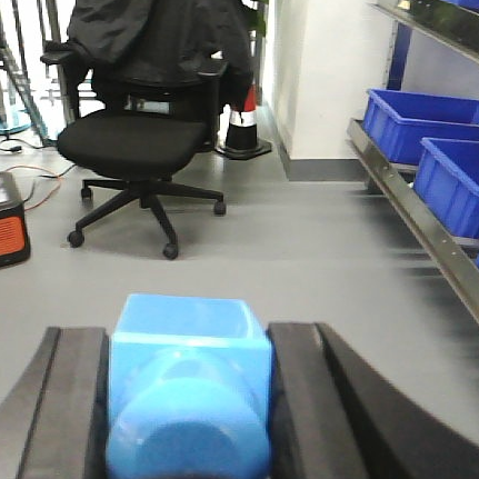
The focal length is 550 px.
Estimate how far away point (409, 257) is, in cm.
202.4
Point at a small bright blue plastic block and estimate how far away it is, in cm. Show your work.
Pixel: (190, 357)
Endpoints: (109, 388), (268, 394)
Size in the image = √((268 - 109)² + (394 - 388)²) = 159 px
True size ≈ 2.8 cm
Depth = focal length × true size / size in the image = 550 × 2.8 / 159 = 9.7 cm
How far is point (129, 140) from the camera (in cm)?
195.2
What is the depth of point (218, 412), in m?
0.089
